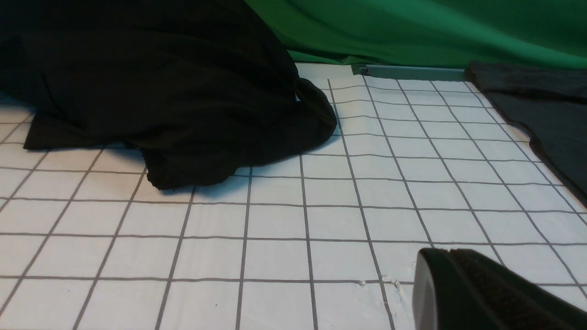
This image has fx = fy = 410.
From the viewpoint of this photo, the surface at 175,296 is 27 cm away.
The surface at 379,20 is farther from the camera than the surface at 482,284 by 48 cm.
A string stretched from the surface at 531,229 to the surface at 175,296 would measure 29 cm.
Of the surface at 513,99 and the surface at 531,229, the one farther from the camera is the surface at 513,99.
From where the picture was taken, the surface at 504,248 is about 33 cm away.
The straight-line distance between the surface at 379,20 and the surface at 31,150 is 45 cm.
